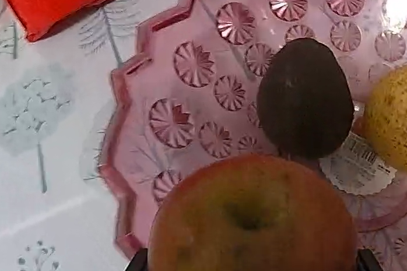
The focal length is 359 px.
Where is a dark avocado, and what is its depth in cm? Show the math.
Location: (303, 98)
Endpoints: (259, 83), (353, 119)
Span in the image = sqrt((353 - 259)^2 + (119 - 83)^2) = 101 px
True span: about 5.7 cm
Depth = focal length * true span / span in the image = 359 * 5.7 / 101 = 20.3 cm
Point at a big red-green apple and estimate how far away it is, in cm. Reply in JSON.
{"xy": [251, 262], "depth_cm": 8.0}
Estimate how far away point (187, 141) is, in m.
0.194
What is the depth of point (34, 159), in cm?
23.3
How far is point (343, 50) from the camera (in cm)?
24.4
